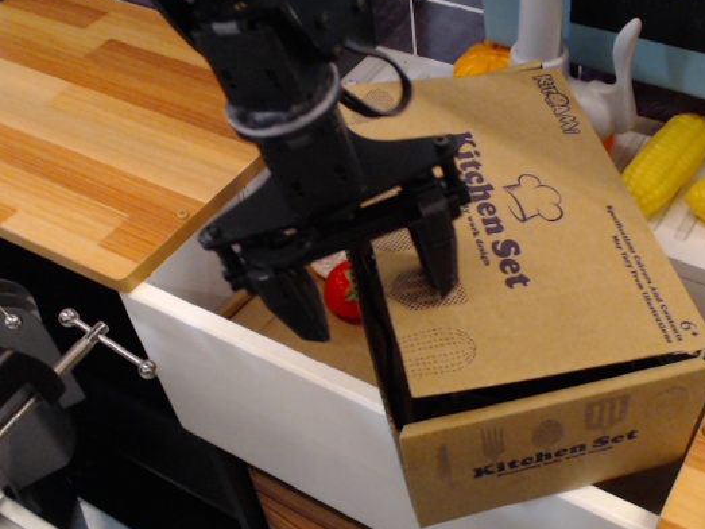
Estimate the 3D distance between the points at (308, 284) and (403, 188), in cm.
6.1
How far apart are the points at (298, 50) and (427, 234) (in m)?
0.09
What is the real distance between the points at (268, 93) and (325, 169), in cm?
3.6
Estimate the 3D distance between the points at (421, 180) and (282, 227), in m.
0.06
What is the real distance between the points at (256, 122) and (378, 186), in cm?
5.3
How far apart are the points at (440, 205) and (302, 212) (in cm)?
5.2
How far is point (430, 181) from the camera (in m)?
0.31
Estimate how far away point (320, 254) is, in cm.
32.3
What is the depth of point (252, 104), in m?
0.27
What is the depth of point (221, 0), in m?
0.25
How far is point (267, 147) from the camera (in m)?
0.28
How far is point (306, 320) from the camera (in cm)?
33.5
